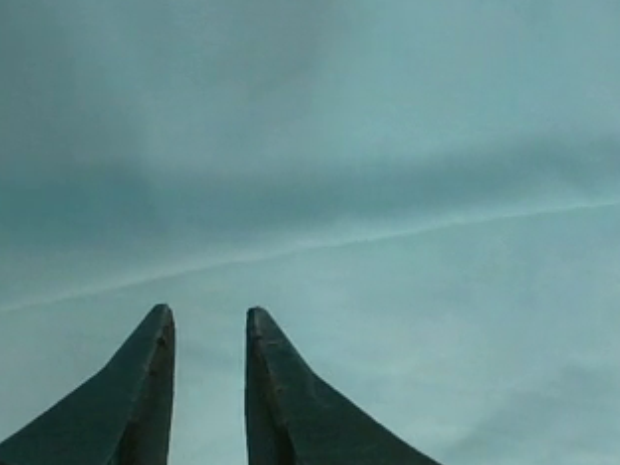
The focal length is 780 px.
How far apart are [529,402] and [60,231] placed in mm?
189

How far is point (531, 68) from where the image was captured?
0.205 meters

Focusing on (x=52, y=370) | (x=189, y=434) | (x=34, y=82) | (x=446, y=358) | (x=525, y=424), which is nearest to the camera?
(x=34, y=82)

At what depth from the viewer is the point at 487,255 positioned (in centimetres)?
23.7

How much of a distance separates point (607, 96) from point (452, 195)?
5.0cm

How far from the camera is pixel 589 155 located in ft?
0.756

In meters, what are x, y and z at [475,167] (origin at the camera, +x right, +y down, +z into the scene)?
(0.044, -0.017, 0.215)

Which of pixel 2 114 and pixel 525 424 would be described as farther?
pixel 525 424

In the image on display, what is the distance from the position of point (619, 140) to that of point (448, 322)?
0.072 meters

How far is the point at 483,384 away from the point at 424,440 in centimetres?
2.9

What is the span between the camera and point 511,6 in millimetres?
191

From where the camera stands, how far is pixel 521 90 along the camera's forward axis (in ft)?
0.679

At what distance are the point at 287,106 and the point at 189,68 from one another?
0.086ft

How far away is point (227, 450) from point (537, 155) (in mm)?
126

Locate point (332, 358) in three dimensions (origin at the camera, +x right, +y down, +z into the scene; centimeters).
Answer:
(0.6, 3.8, 23.6)

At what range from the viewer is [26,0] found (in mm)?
144

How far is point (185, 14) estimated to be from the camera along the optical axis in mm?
159

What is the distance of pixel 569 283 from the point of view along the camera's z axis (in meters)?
0.260

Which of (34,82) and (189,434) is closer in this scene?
(34,82)

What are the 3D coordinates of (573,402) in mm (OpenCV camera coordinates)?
(97, 63, 302)

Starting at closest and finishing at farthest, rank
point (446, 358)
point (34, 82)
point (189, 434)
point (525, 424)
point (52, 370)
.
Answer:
point (34, 82) → point (52, 370) → point (189, 434) → point (446, 358) → point (525, 424)

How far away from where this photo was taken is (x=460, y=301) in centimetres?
24.4

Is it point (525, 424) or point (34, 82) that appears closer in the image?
point (34, 82)
